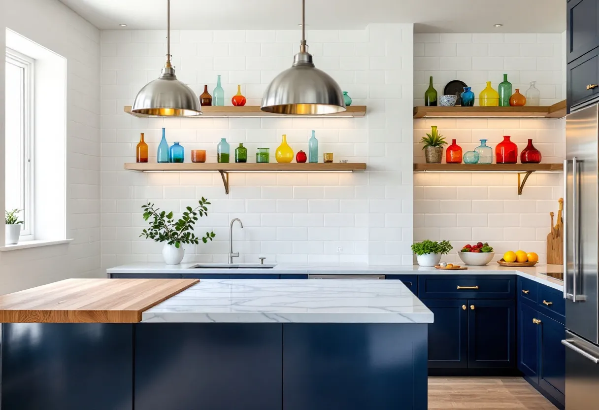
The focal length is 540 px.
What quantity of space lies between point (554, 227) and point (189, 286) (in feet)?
11.2

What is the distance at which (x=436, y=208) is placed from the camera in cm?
495

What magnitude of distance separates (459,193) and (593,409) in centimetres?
236

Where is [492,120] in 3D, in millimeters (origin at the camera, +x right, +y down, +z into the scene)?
(1755, -763, 4914)

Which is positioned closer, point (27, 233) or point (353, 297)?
point (353, 297)

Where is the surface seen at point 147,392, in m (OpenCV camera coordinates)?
(-0.65, 0.80, 2.31)

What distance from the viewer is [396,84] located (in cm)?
473

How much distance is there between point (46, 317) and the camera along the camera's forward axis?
221cm

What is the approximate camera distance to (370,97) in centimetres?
476

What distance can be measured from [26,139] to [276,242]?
87.0 inches

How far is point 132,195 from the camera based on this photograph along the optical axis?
4.95 metres

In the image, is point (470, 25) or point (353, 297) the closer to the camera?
point (353, 297)

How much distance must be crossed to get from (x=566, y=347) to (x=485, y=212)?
1.91 meters

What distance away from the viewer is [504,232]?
494cm

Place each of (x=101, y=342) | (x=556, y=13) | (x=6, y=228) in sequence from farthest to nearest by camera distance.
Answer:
(x=556, y=13), (x=6, y=228), (x=101, y=342)

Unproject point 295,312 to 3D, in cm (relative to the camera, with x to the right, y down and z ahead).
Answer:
(-2, 45, 225)

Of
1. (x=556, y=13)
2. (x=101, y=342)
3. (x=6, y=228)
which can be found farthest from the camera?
(x=556, y=13)

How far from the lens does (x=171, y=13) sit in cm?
446

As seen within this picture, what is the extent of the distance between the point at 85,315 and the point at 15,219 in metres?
1.87

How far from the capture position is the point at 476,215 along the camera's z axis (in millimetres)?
4941

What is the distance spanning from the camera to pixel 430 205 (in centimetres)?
495

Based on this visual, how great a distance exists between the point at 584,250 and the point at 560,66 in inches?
101

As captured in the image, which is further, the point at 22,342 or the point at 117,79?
the point at 117,79
